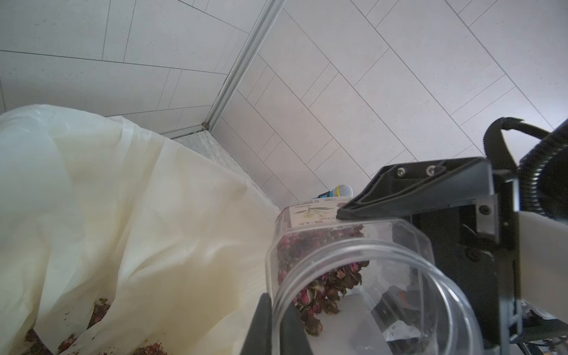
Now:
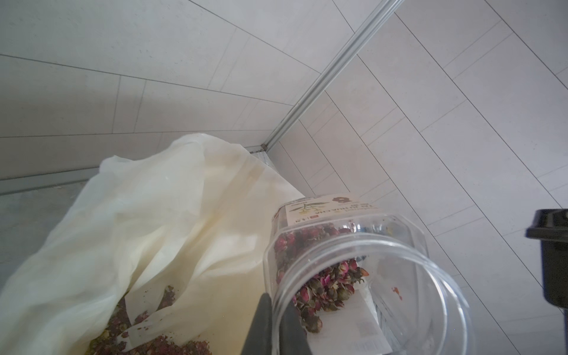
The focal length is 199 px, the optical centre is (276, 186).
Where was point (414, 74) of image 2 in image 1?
[341, 26]
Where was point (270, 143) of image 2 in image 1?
[212, 120]
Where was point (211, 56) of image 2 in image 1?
[89, 14]
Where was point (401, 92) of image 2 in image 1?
[331, 47]
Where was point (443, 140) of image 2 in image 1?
[374, 91]
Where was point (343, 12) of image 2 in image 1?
out of view
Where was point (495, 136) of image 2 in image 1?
[415, 81]
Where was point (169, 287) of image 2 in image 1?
[102, 300]
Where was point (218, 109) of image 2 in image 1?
[129, 85]
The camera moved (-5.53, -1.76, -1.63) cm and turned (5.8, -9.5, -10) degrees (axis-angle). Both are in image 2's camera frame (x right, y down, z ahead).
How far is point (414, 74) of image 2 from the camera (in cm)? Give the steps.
Match in image 1: (341, 26)
Lens distortion: small, but non-square pixels can throw off triangulation
Depth ≈ 55.5 cm
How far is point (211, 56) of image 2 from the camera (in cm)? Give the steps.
Match in image 1: (89, 14)
Lens distortion: small, but non-square pixels can throw off triangulation
Depth ≈ 36.9 cm
